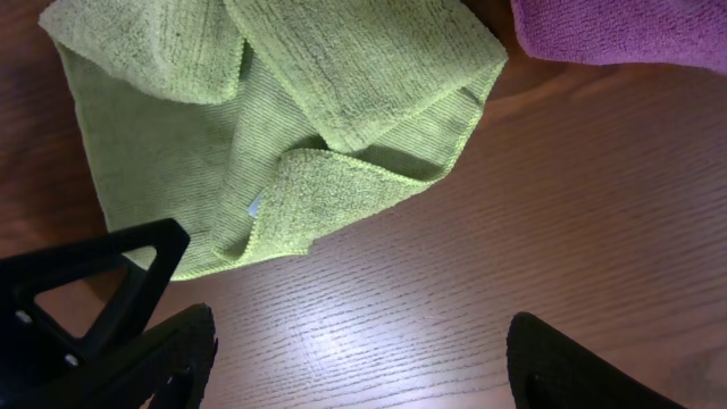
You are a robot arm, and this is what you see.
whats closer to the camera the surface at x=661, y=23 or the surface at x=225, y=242 the surface at x=661, y=23
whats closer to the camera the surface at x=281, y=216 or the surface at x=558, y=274 the surface at x=281, y=216
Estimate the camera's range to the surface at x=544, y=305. approx. 23.4 cm
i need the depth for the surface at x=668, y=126 approx. 21.0 cm
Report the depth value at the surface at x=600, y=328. approx. 23.5 cm
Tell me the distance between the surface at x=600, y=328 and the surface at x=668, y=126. approx. 12.9 cm
